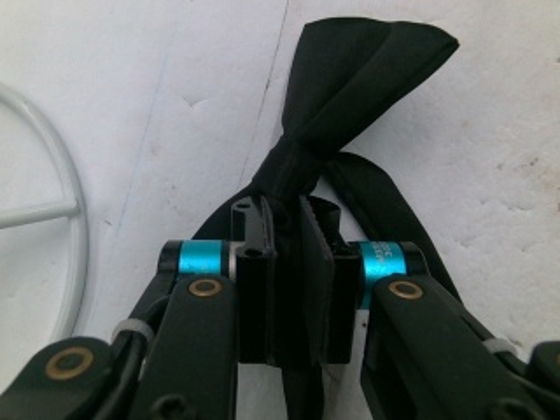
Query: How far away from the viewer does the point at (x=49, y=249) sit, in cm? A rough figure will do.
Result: around 12 cm
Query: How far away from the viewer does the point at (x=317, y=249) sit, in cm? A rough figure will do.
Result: around 8 cm
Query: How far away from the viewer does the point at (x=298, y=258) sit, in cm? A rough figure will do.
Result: around 9 cm
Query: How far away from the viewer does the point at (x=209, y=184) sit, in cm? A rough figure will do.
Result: around 12 cm
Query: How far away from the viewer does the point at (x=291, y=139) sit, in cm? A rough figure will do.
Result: around 10 cm
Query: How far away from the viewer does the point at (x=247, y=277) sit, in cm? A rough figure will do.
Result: around 7 cm
